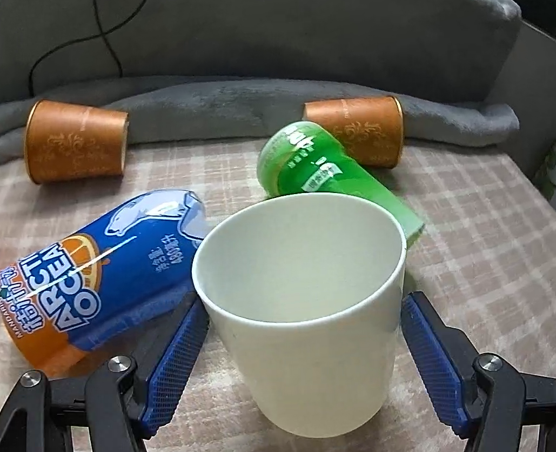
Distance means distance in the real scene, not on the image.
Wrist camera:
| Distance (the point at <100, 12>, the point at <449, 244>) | 14.4 inches |
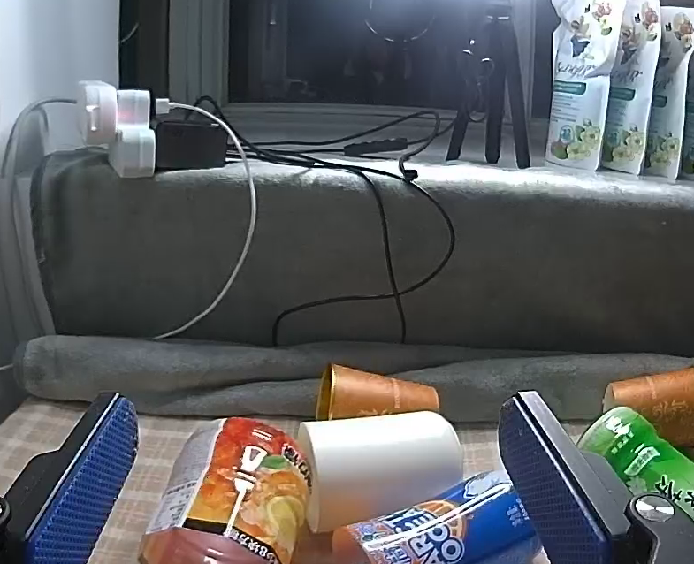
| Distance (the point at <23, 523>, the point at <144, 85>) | 42.4 inches |
